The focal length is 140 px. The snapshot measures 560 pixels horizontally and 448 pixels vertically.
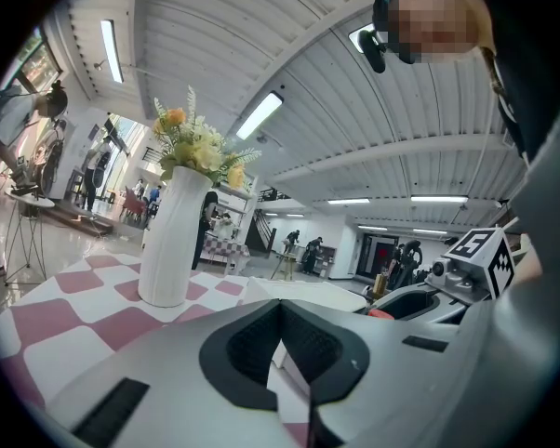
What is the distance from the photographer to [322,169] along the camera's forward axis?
2972 millimetres

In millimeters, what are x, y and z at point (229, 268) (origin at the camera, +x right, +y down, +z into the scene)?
(-951, 826, 2489)

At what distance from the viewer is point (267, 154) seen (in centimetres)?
330.8

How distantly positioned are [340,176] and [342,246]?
2.691 m

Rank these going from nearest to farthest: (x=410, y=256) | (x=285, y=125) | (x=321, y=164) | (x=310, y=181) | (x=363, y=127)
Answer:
(x=410, y=256), (x=363, y=127), (x=285, y=125), (x=321, y=164), (x=310, y=181)

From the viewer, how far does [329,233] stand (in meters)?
5.015

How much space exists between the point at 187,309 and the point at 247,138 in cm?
337.1

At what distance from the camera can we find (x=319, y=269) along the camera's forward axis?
5064 millimetres

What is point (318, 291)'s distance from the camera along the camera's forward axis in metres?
0.306

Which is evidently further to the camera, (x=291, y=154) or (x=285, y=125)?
(x=291, y=154)

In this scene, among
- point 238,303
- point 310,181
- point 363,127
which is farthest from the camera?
point 310,181

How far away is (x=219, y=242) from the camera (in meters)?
1.820

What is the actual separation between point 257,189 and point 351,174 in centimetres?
263.1

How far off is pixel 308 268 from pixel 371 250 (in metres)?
2.852

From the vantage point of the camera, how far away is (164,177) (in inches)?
9.13

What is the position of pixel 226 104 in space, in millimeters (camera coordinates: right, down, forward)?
(-923, -2041, 1900)

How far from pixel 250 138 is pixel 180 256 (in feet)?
10.635

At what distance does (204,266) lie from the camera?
279.3 centimetres

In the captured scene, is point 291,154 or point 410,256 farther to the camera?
point 291,154

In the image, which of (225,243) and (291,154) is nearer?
(225,243)

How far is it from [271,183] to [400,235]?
5.517m

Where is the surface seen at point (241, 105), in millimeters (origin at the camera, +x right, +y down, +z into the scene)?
(-602, -1824, 1753)

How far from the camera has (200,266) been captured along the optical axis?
8.950 ft
